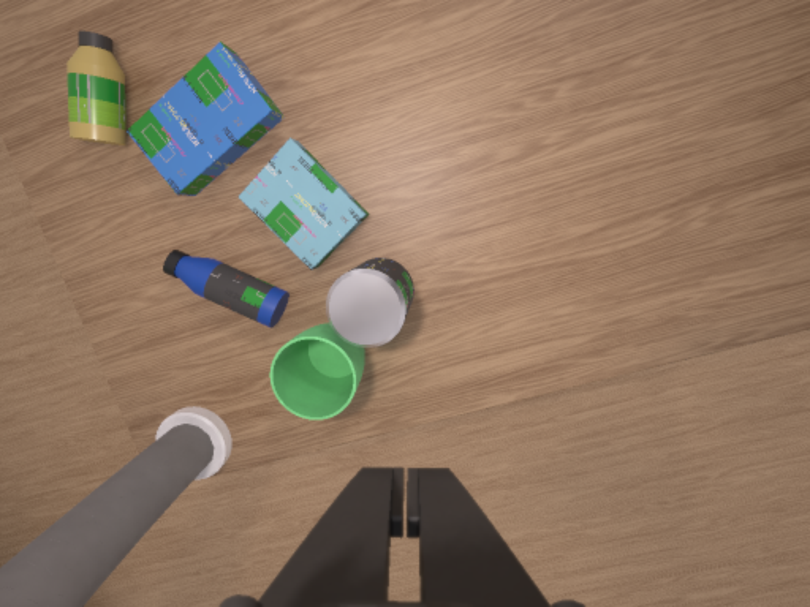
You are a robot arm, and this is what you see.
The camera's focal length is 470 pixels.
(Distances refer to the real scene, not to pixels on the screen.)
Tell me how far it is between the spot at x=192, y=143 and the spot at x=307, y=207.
13.3 centimeters
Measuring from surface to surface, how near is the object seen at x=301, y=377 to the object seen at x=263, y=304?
3.4 centimeters
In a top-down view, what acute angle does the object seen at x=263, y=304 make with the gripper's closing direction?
23 degrees
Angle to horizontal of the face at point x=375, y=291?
0 degrees
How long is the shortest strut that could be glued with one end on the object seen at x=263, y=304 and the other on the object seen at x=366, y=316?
6.6 centimeters
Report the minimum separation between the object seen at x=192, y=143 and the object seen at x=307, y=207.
2.8 centimeters
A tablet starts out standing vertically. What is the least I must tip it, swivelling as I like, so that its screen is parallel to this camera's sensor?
78 degrees
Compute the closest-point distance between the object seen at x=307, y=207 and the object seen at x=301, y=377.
6.0 centimeters
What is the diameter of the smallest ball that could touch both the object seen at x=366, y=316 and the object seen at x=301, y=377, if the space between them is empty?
1.1 centimeters
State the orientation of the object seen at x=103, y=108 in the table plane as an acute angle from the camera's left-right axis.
84 degrees
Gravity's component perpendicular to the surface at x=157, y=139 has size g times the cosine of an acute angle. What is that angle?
0 degrees
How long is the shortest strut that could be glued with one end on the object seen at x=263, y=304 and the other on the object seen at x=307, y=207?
4.0 centimeters
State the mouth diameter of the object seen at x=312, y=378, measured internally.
8.0 centimeters
